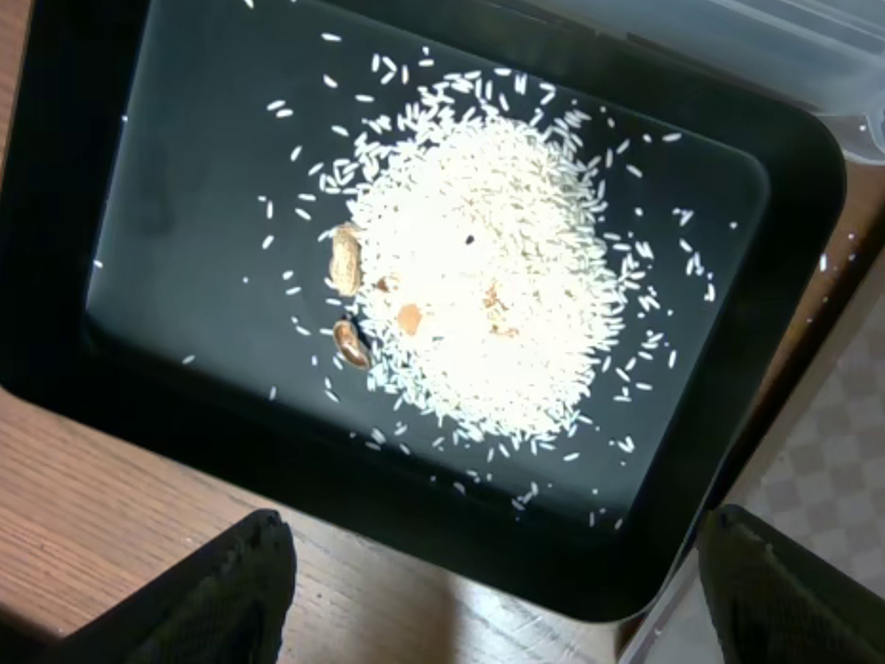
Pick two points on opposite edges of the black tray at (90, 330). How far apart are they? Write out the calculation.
Actual span: about 27.6 cm
Edges: (17, 101), (752, 391)
Span in the image = sqrt((752 - 17)^2 + (391 - 101)^2) = 790 px
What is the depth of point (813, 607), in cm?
6.3
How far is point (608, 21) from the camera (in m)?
0.204
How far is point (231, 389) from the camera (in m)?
0.266
